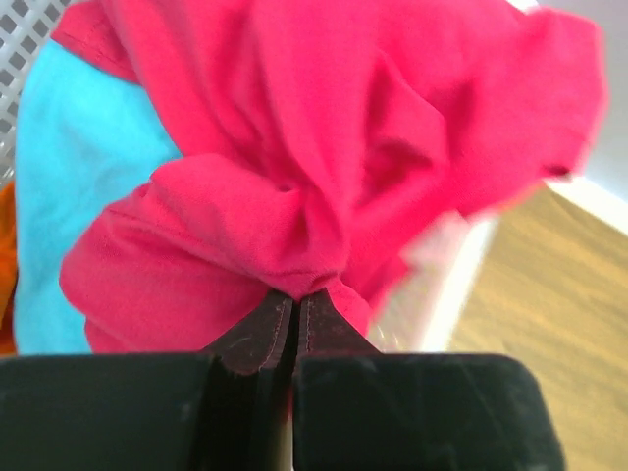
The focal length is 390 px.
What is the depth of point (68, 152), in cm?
19.1
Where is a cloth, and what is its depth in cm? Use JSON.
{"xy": [92, 137], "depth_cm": 18.4}
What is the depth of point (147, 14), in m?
0.150
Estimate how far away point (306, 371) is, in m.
0.033
